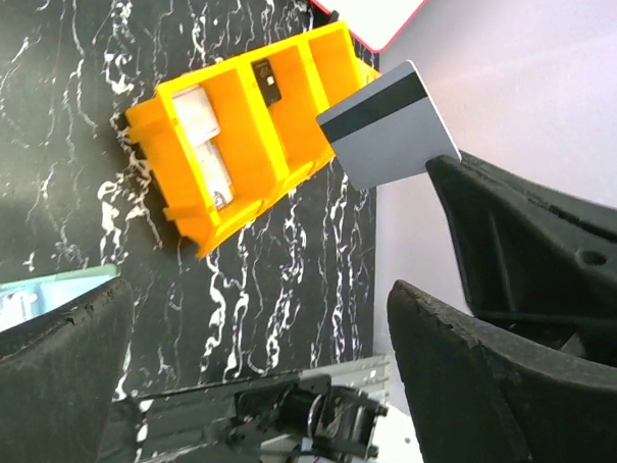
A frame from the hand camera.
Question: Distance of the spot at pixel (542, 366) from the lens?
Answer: 3.2 in

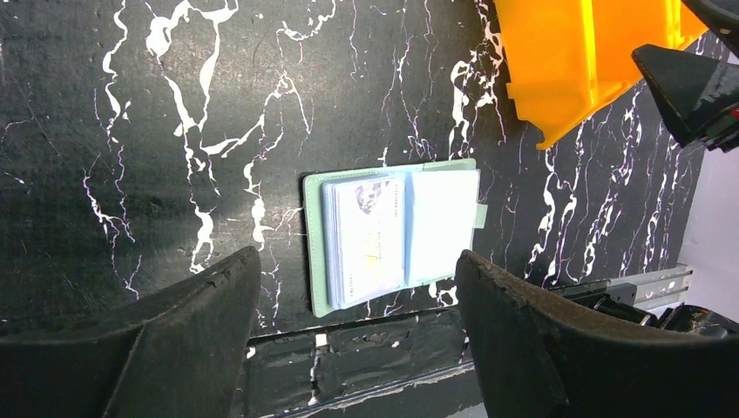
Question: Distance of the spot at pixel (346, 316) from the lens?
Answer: 11.7 in

